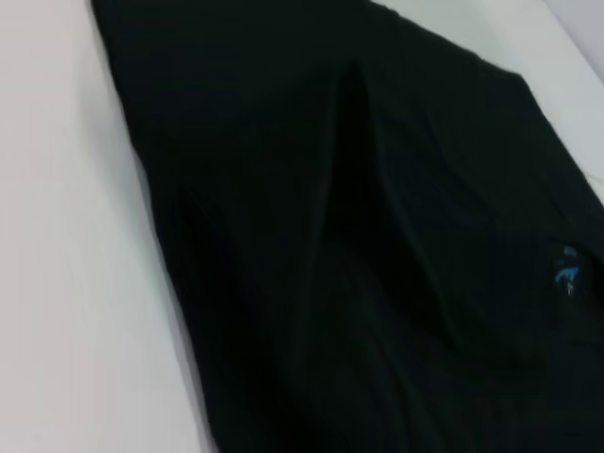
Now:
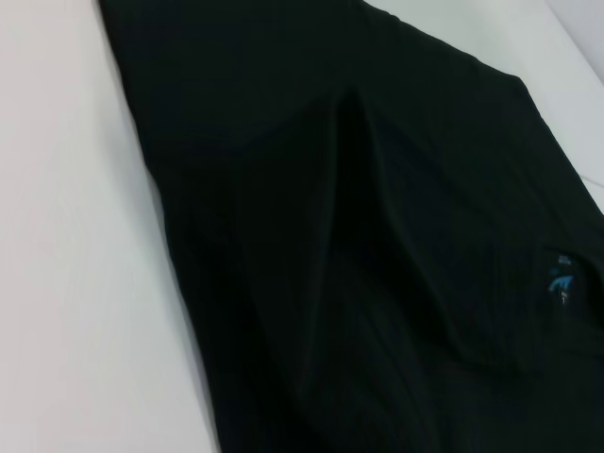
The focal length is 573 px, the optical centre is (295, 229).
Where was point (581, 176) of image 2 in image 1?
[584, 172]
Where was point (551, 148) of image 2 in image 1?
[554, 144]
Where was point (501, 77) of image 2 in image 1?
[502, 74]
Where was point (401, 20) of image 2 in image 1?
[400, 15]
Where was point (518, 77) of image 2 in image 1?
[520, 75]
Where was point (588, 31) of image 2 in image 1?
[590, 30]
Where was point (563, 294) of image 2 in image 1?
[569, 286]
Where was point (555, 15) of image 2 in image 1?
[556, 15]
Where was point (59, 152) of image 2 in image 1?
[44, 135]
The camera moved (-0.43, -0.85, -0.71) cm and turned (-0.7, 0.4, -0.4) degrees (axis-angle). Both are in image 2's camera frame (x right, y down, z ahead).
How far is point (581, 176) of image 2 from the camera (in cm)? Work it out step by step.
Same point in image 1: (584, 172)
Lens distortion: small
Corrected for the turn = (584, 172) rotated by (0.7, -0.4, 0.4) degrees = (580, 167)
Shift in y = 167 - 176 = -9 px, too small to triangulate
Estimated depth ≈ 62.4 cm
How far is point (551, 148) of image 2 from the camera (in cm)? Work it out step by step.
Same point in image 1: (554, 144)
Lens distortion: small
Corrected for the turn = (554, 144) rotated by (0.7, -0.4, 0.4) degrees = (550, 139)
Shift in y = 139 - 148 = -9 px, too small to triangulate
Estimated depth ≈ 59.0 cm
